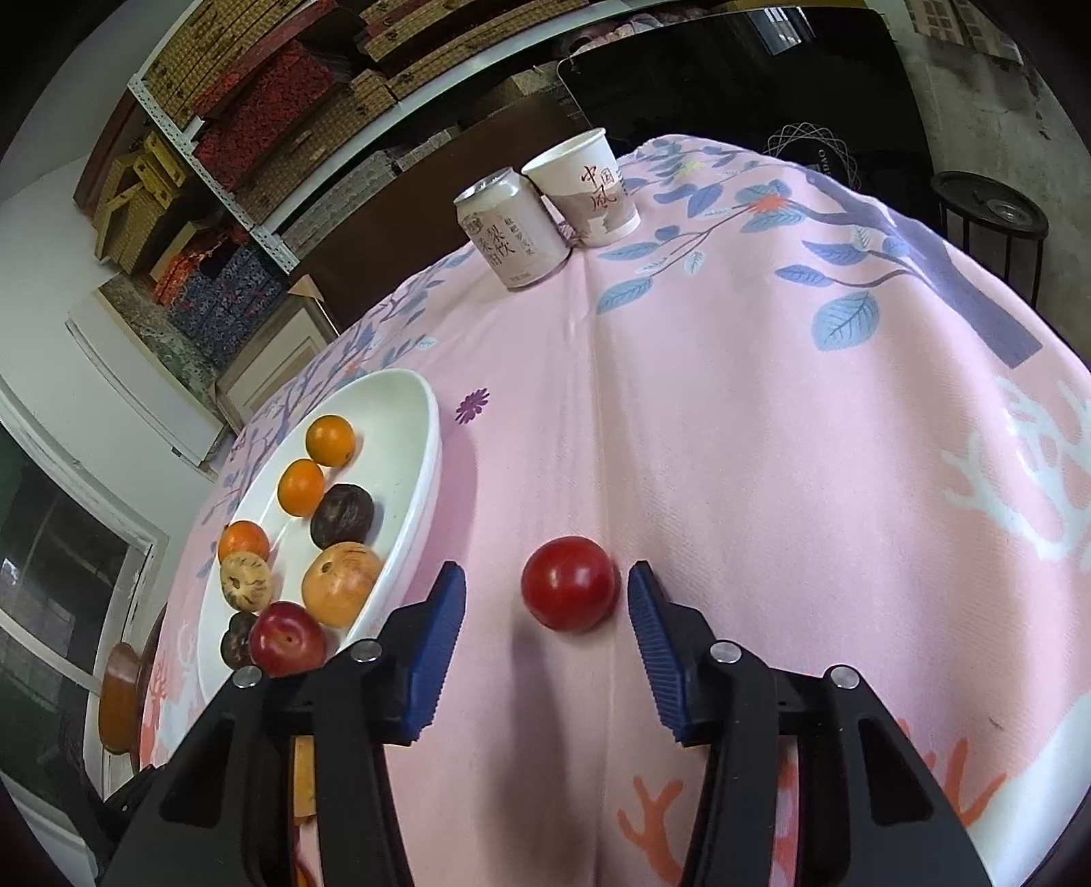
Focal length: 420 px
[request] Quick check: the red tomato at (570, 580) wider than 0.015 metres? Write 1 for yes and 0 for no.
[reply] 1
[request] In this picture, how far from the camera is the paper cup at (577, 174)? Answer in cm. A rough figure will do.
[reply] Roughly 25 centimetres.
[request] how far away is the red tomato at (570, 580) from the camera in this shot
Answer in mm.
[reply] Roughly 120 millimetres.
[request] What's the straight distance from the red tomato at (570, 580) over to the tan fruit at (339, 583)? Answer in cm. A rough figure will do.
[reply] Roughly 10 centimetres.
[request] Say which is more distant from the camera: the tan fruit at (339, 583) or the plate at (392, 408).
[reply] The plate.
